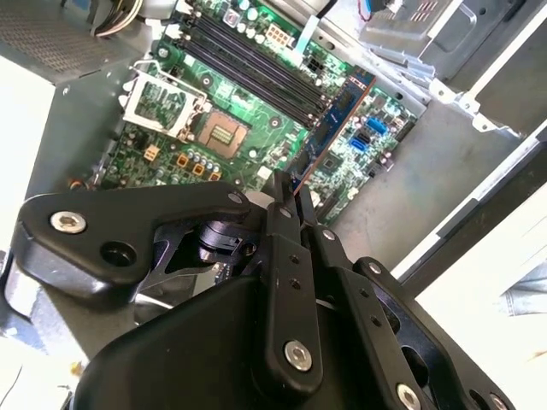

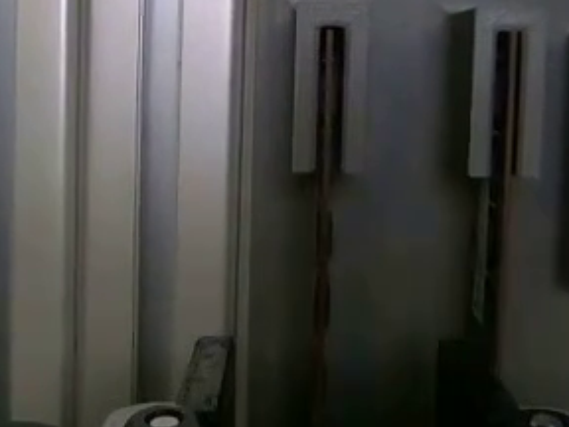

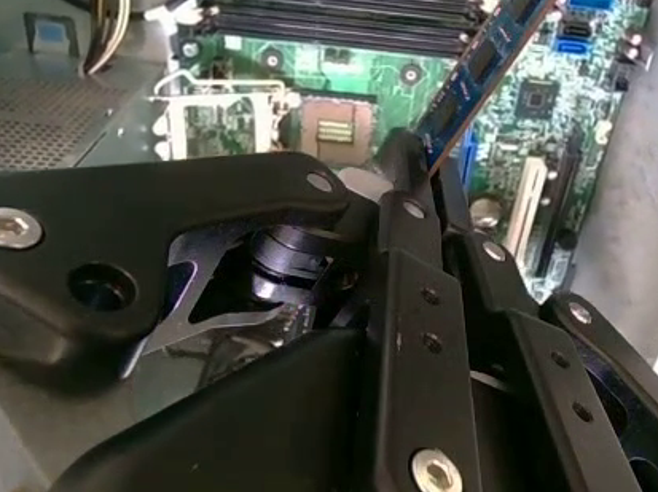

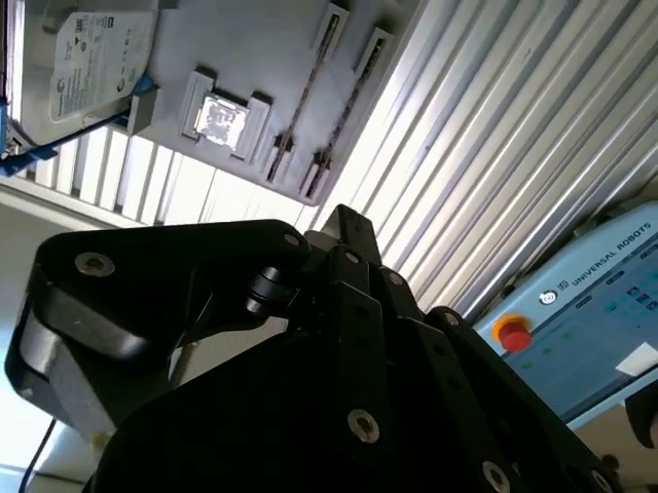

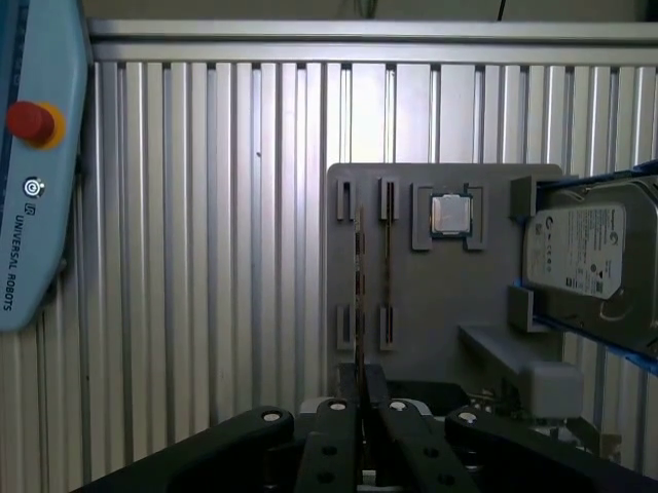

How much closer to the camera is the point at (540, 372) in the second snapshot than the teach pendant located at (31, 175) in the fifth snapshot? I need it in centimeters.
13.1 centimetres
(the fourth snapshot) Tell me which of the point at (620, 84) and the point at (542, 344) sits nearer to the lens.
the point at (620, 84)
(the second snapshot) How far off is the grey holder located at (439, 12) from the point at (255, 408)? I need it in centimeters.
approximately 10.1 centimetres
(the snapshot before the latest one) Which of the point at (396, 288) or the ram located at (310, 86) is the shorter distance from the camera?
the point at (396, 288)
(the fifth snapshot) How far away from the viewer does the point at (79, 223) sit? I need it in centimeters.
approximately 36.1 centimetres
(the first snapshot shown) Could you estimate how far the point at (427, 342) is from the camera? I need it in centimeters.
approximately 9.2 centimetres
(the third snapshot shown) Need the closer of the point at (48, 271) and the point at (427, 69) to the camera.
the point at (48, 271)
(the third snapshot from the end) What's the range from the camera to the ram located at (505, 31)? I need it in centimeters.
approximately 13.5 centimetres
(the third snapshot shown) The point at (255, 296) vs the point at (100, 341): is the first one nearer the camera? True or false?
false
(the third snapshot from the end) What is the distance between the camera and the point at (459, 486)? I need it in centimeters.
approximately 6.4 centimetres
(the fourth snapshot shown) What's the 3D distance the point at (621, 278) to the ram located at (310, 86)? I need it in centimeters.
approximately 33.7 centimetres
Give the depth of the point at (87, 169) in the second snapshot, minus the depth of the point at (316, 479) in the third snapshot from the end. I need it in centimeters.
12.1 centimetres
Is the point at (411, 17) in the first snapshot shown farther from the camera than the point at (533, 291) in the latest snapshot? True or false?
false
